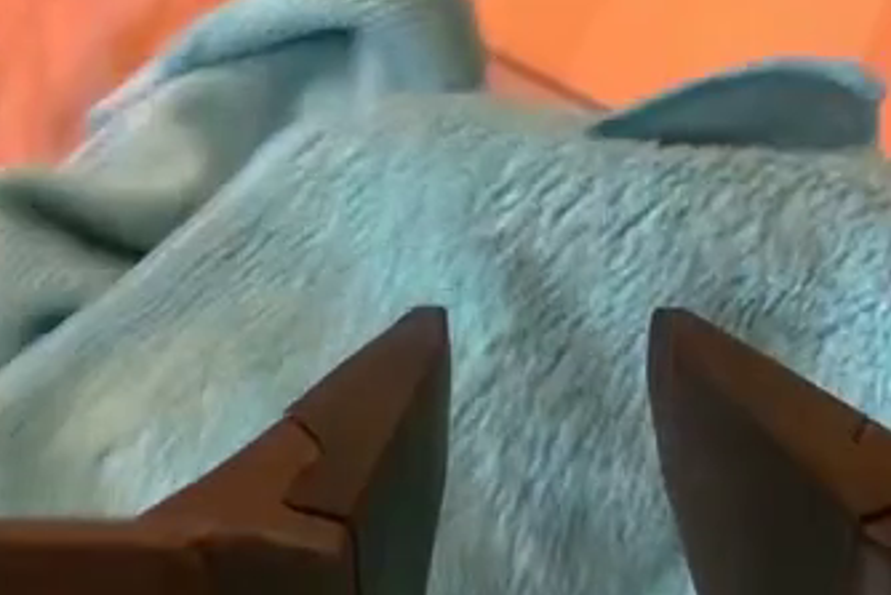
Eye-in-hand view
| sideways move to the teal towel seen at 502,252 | 0.6 cm to the left. |
